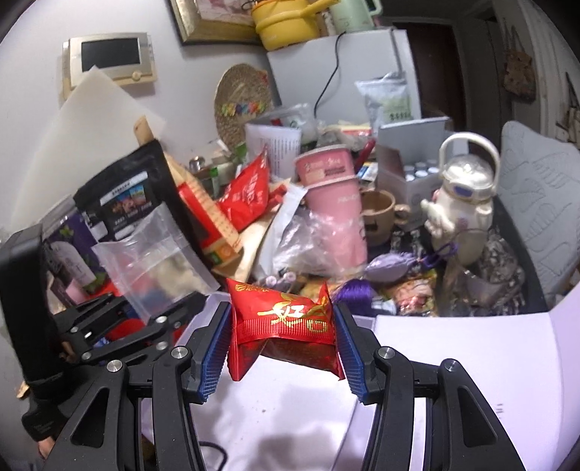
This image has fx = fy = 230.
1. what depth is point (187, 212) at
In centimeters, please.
Close to 27.5 cm.
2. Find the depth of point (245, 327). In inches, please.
I'd say 3.8 in.
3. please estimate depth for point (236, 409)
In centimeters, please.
21.1 cm, roughly.
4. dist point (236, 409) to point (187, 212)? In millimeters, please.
roughly 253 mm
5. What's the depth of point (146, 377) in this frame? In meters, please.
I'd say 0.058 m.
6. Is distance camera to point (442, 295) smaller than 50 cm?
yes
